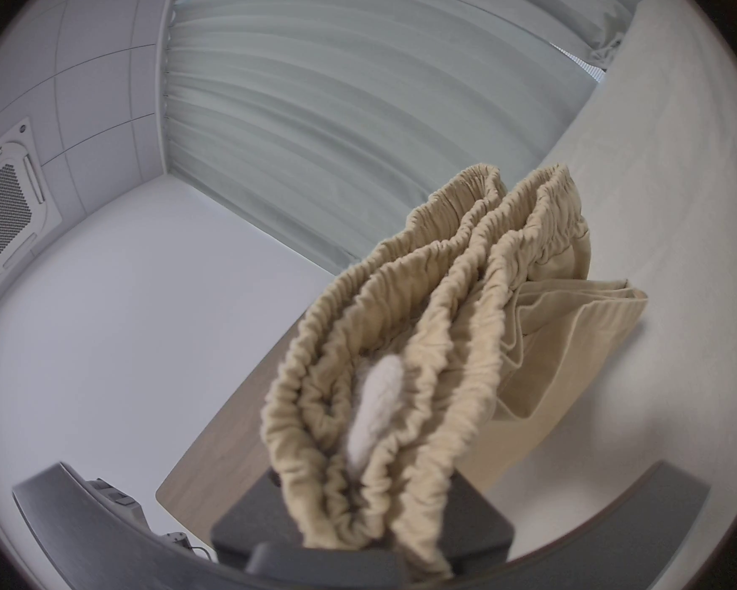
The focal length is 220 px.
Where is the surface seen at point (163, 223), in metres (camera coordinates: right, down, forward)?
(-1.501, -0.523, 1.167)

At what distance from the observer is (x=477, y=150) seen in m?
0.690

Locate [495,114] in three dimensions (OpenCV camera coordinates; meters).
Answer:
(0.461, -0.641, 0.576)

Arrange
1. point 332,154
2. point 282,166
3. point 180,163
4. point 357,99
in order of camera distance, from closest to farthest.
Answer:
point 357,99 → point 332,154 → point 282,166 → point 180,163

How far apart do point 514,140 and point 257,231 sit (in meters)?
1.580

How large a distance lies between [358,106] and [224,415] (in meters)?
1.395

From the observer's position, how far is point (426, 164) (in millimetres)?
811

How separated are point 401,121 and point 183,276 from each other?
1.392m

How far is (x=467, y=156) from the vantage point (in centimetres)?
72.1

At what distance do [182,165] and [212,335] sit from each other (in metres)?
1.574

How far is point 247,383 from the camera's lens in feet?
2.712

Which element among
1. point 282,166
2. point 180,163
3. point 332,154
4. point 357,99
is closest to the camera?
point 357,99

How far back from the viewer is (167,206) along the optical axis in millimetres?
1261

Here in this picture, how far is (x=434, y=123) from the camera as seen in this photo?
0.681 metres

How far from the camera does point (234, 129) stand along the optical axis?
38.49 inches

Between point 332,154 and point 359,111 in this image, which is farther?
point 332,154

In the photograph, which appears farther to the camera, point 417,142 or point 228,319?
point 228,319

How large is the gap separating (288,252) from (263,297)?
1.330ft

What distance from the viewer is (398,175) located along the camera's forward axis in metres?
0.902

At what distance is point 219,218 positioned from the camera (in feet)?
4.507

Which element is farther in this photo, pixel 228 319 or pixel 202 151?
pixel 202 151

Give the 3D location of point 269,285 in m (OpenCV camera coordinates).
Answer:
(-0.588, -0.055, 1.222)

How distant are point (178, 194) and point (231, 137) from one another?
86.5 centimetres
